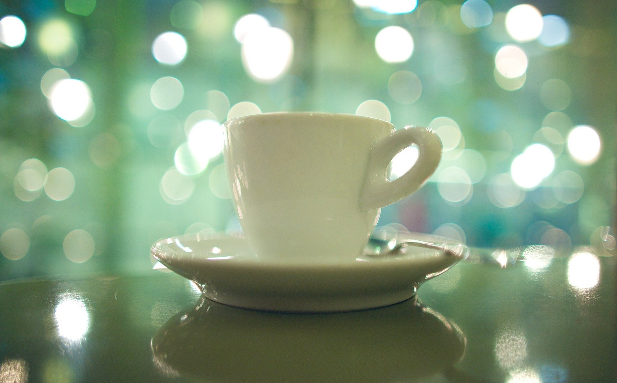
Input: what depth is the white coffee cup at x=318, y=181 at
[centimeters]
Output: 21.6 centimeters.
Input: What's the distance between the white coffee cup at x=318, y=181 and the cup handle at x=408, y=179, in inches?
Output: 1.4 inches.
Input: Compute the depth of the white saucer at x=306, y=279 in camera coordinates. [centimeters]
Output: 16.9 centimeters.
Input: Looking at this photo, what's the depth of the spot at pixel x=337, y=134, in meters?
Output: 0.217 meters.
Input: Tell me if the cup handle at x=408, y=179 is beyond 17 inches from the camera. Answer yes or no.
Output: No.
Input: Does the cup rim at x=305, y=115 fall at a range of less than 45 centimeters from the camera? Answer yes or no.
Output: Yes.
